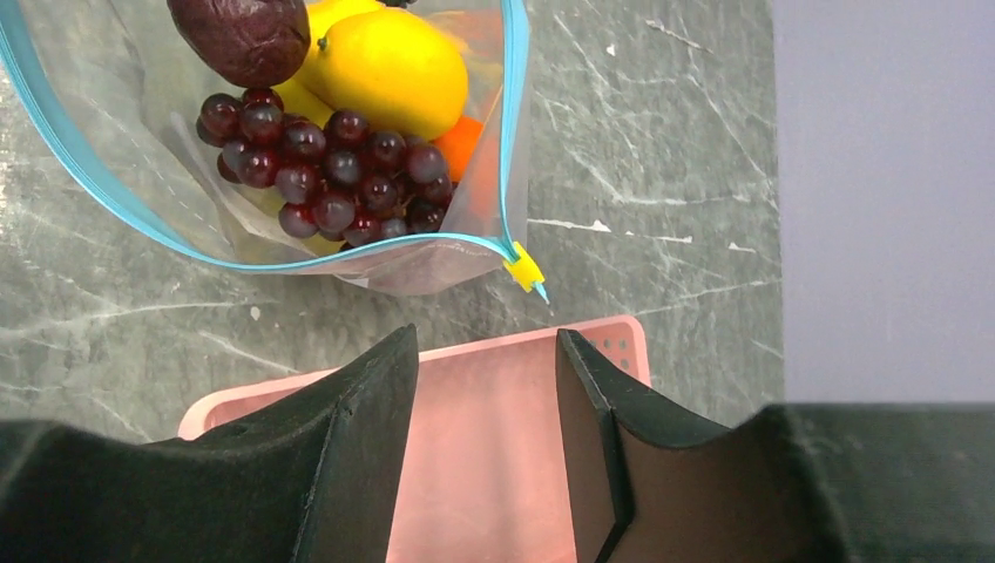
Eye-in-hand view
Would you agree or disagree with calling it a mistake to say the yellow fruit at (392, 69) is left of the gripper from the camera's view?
Disagree.

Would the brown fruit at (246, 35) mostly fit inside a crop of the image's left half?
Yes.

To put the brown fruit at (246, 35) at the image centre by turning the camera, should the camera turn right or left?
Left.

